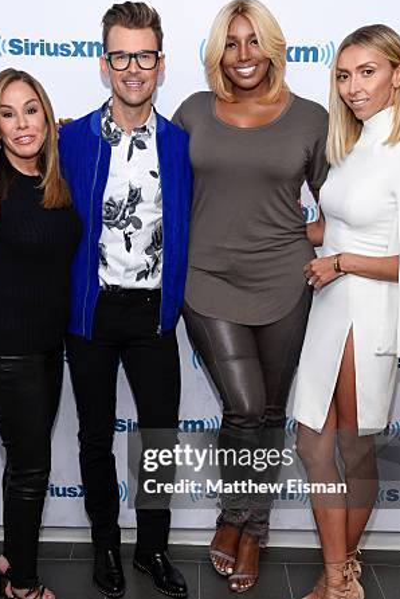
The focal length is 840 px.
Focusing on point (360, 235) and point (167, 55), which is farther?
point (167, 55)

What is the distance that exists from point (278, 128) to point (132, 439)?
1308 millimetres

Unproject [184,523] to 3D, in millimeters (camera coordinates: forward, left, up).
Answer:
(3269, 60, -877)

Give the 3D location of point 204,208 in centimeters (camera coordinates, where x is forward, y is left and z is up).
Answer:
(270, -1, 29)

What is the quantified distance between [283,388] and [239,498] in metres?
0.44

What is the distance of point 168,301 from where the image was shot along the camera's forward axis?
2.67 metres

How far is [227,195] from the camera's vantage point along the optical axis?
2646mm

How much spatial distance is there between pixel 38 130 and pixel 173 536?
5.64 feet

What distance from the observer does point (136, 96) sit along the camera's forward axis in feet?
8.21

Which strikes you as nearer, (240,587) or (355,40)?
(355,40)

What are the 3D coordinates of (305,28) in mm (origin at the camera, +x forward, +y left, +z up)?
(2921, -360, 925)

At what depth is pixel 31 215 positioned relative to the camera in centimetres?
236

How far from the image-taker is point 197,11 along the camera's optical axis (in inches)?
115

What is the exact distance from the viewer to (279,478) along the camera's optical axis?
120 inches

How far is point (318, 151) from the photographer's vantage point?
8.73ft

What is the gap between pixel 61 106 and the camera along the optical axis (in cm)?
298

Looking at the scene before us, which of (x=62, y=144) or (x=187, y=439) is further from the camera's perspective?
(x=187, y=439)

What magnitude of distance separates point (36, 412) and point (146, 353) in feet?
1.41

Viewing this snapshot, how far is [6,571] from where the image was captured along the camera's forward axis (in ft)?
9.21

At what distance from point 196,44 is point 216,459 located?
4.84ft

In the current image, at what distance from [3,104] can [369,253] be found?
3.63ft
